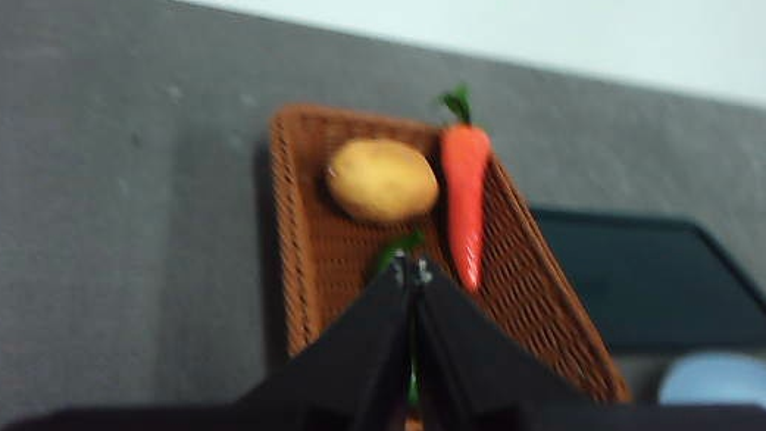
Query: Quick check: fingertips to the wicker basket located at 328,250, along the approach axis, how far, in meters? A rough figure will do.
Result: 0.30
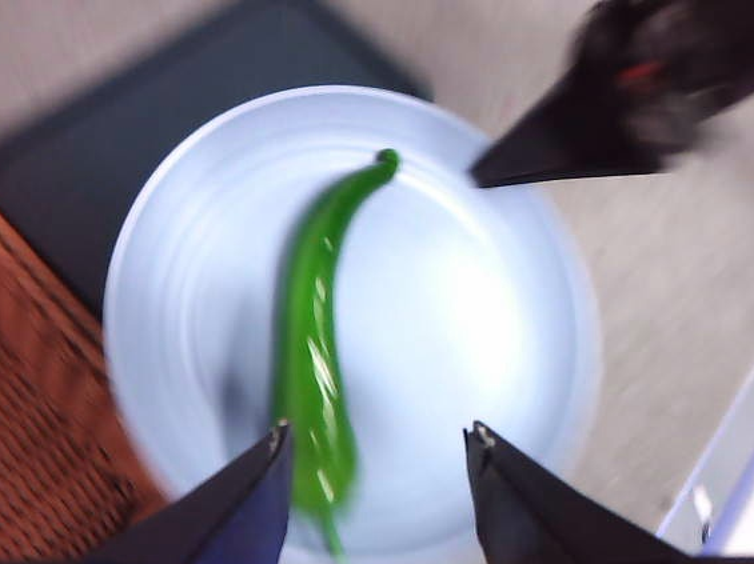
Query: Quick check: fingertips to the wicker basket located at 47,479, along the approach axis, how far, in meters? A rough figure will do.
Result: 0.13
